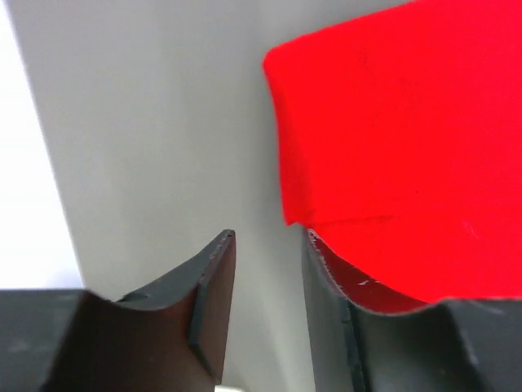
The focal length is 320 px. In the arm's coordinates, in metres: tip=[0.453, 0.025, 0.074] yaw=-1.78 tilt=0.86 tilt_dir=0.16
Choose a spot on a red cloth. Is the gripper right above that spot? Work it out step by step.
Red cloth: pixel (391, 131)
Spot straight below the gripper: (300, 220)
Error right in the picture ≈ 0.052 m
Error up in the picture ≈ 0.051 m
Picture right, in the arm's axes = (cos(yaw), sin(yaw)) = (cos(-1.78), sin(-1.78)) = (-0.208, -0.978)
Picture up, in the arm's axes = (-sin(yaw), cos(yaw)) = (0.978, -0.208)
Move = error right × picture right + error up × picture up = 0.052 × (-0.208, -0.978) + 0.051 × (0.978, -0.208) = (0.039, -0.061) m
New position = tip + move = (0.453, 0.025) + (0.039, -0.061) = (0.492, -0.036) m
Length of the move = √(0.039² + (-0.061)²) = 0.072 m
Lined up (within 0.02 m)? 0.072 ≥ 0.02, so no
